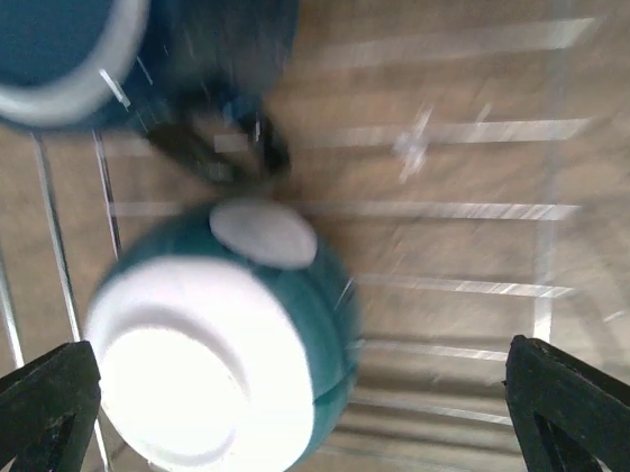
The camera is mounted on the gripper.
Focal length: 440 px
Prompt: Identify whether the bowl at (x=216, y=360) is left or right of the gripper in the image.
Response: Should be left.

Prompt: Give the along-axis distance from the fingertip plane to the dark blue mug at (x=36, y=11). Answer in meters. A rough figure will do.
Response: Still 0.04 m.

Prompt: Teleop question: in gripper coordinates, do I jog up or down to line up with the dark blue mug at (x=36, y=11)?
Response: Go up.

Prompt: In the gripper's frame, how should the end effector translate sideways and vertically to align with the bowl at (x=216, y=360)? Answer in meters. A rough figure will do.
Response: Move 0.03 m to the left and 0.03 m down.

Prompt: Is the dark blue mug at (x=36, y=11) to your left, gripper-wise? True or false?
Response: True

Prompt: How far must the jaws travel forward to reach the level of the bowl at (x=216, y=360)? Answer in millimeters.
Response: It's 34 mm.

